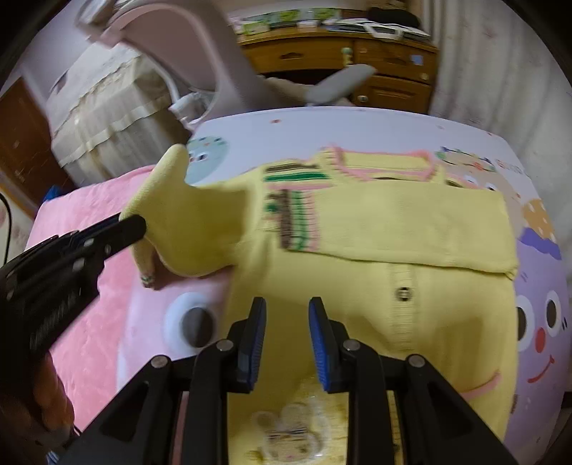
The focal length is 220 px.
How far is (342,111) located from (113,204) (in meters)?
0.661

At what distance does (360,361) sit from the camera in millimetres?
68

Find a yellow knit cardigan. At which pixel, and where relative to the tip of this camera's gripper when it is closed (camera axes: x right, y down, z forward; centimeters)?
(393, 232), offset (9.4, -4.9, 5.0)

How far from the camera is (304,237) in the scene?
0.663ft

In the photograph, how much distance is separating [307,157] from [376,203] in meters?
0.120

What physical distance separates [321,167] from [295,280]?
13.5 centimetres

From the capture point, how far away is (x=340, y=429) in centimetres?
12.8

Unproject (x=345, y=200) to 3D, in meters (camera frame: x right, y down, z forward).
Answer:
(0.059, -0.046, 0.213)

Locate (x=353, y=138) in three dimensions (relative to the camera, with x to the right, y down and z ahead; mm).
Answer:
(95, -155, 278)

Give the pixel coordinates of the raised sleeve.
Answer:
[186,214]

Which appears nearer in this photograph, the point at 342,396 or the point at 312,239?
the point at 342,396

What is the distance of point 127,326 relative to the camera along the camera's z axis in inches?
8.10

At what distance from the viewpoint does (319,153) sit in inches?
9.76

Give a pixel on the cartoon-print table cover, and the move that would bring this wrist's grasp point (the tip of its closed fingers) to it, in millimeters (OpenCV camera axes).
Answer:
(321, 128), offset (52, -216, 168)

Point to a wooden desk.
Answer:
(339,46)

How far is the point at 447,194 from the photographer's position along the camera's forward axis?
0.196 m

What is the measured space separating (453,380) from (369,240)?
15.7 cm

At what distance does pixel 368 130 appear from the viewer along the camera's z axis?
28.4 centimetres

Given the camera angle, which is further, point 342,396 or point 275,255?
point 275,255

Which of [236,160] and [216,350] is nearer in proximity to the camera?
[216,350]

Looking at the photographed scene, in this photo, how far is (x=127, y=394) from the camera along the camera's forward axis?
47 mm
